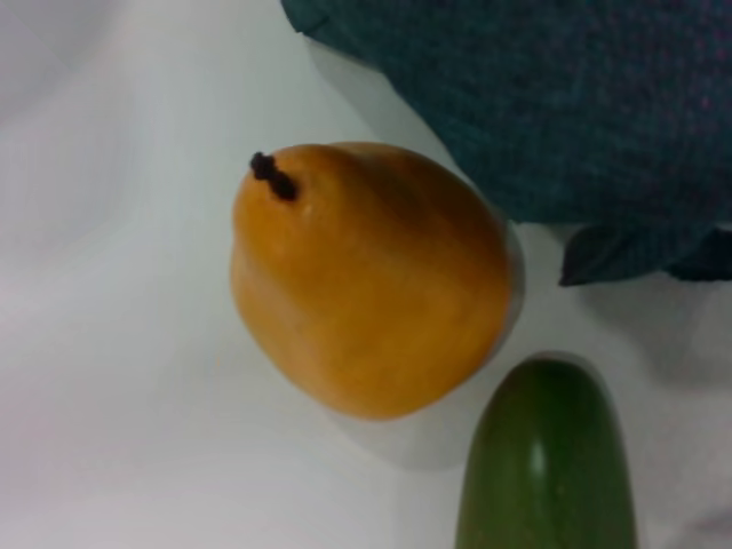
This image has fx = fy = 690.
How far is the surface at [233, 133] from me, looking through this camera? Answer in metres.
Estimated at 0.247 metres.
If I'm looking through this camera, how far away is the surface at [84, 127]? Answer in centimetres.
I'd estimate 24.9 centimetres.
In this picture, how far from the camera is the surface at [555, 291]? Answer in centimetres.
About 22.9 centimetres.
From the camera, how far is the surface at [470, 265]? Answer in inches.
Around 6.5 inches.
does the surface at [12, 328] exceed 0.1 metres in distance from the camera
yes
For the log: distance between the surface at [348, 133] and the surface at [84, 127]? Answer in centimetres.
9.4 centimetres or so.
